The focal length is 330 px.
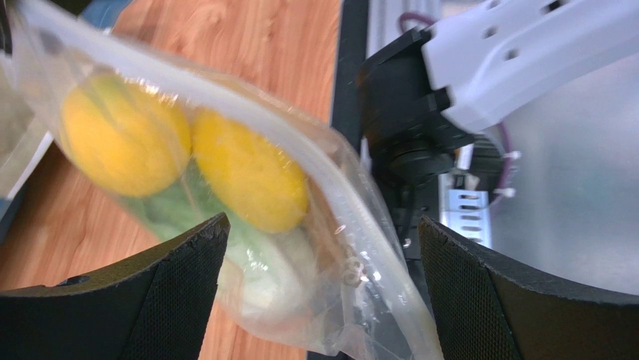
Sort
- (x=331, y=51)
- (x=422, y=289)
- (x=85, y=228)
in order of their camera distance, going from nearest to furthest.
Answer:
(x=422, y=289)
(x=85, y=228)
(x=331, y=51)

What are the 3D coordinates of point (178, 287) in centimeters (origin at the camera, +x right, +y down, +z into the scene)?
(-4.5, 3.3, 10.0)

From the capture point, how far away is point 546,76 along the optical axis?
0.175 m

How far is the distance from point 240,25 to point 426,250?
15.67 inches

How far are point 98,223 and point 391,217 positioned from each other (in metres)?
0.309

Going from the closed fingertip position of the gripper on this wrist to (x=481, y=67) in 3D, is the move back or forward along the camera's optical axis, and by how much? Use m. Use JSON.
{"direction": "forward", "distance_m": 0.029}

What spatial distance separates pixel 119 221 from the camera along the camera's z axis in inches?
13.55

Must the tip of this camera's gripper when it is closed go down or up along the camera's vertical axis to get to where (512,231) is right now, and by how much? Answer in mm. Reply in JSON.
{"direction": "down", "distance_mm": 28}

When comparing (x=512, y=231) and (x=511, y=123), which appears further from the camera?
(x=511, y=123)

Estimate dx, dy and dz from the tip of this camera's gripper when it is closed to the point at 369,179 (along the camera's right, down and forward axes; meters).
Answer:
(0.047, -0.022, 0.181)

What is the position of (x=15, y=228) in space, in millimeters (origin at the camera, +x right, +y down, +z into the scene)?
(-334, 49, 347)

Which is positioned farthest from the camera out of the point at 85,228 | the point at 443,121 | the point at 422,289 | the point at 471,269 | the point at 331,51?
the point at 331,51

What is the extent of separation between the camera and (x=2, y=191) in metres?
0.297

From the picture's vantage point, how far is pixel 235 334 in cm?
30.2

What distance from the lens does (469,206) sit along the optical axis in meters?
0.326

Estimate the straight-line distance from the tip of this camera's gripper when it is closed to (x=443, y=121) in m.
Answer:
0.105

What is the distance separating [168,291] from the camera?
9.4cm

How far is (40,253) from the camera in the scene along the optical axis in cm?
33.7

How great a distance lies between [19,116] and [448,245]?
1.276 ft

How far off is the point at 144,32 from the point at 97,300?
0.468m

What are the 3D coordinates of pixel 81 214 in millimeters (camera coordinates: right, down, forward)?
(-264, 34, 349)

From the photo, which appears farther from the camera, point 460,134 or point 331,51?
point 331,51

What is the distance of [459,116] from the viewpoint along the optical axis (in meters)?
0.194

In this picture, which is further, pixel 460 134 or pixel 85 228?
pixel 85 228

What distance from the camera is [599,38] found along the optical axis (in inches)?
6.13

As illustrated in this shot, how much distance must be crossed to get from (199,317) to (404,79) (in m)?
0.177
